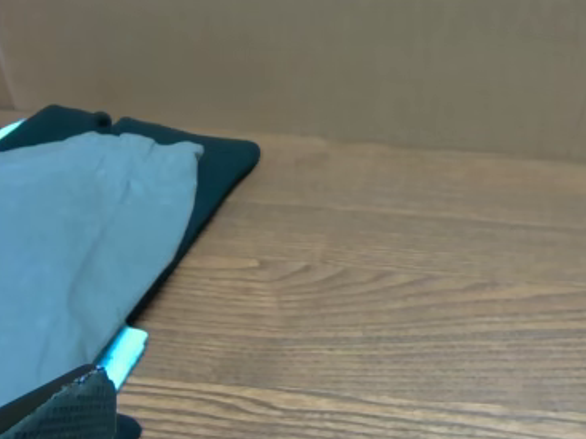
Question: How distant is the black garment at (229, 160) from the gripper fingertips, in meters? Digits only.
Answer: 0.438

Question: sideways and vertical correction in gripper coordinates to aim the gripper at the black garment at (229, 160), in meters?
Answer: 0.132 to the left, 0.104 down

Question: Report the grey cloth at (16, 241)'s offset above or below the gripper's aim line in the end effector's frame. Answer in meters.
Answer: 0.081 down

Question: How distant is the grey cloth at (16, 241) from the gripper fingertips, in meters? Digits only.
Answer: 0.301

